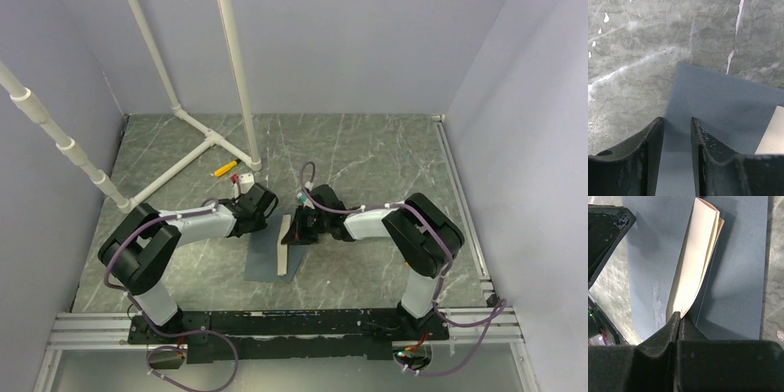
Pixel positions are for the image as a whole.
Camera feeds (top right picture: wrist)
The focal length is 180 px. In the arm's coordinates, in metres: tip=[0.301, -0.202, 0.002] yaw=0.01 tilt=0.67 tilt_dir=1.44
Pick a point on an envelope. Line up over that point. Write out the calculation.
Envelope: at (731, 98)
Going straight down, the gripper lands at: (675, 117)
Error right in the image ≈ 0.048 m
Error up in the image ≈ 0.018 m
Image right, in the arm's axes = (cos(yaw), sin(yaw)) = (cos(0.01), sin(0.01)) = (1.000, 0.010)
Image up, in the arm's axes = (-sin(yaw), cos(yaw)) = (-0.010, 1.000)
Move = error right × image right + error up × image up = 0.048 × (1.000, 0.010) + 0.018 × (-0.010, 1.000) = (0.048, 0.018) m
Goal = tip + move = (0.301, -0.202) + (0.048, 0.018) = (0.349, -0.184) m
Length of the move = √(0.048² + 0.018²) = 0.051 m
Already lined up (within 0.02 m)? 0.051 ≥ 0.02, so no
